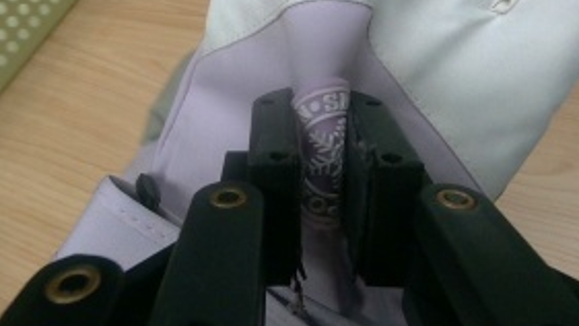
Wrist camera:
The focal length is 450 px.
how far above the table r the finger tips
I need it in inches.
6.7 in
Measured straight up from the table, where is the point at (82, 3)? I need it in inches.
0.0 in
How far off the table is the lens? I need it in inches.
10.6 in
